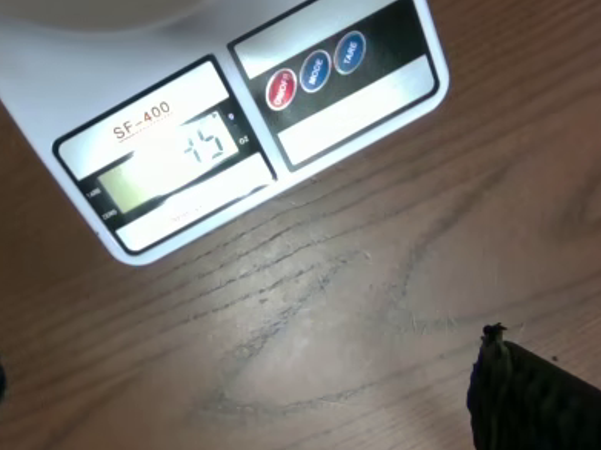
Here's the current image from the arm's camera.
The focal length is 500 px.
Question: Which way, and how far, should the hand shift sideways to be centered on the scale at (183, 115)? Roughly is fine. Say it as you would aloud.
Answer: Left: two centimetres.

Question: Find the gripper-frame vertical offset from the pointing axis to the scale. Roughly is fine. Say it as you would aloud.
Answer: Up: two centimetres.

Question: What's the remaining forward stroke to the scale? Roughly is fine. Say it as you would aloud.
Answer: Eleven centimetres.

